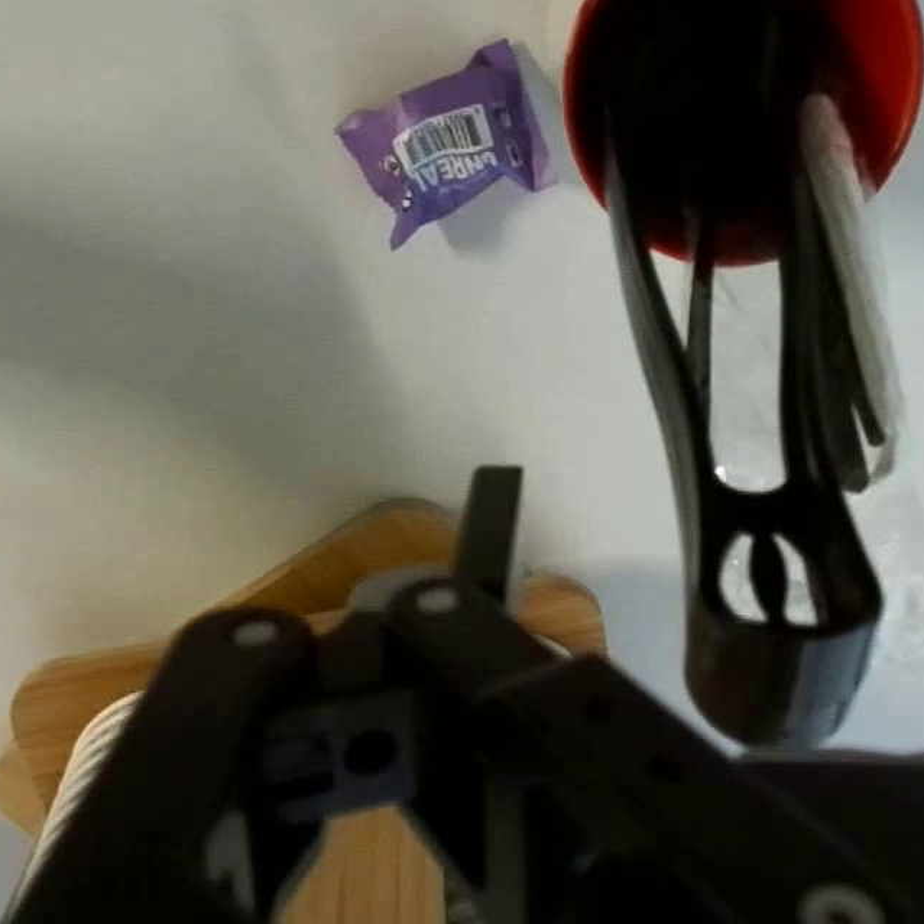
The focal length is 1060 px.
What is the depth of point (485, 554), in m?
0.132
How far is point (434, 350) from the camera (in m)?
0.387
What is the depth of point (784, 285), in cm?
21.0
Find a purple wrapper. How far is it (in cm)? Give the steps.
Location: (451, 138)
Endpoints: (370, 184), (531, 109)
Size in pixels = sqrt((531 - 370)^2 + (184 - 109)^2) = 178 px
Real size: about 5.8 cm
Depth = focal length * real size / size in pixels = 1060 * 5.8 / 178 = 34.5 cm
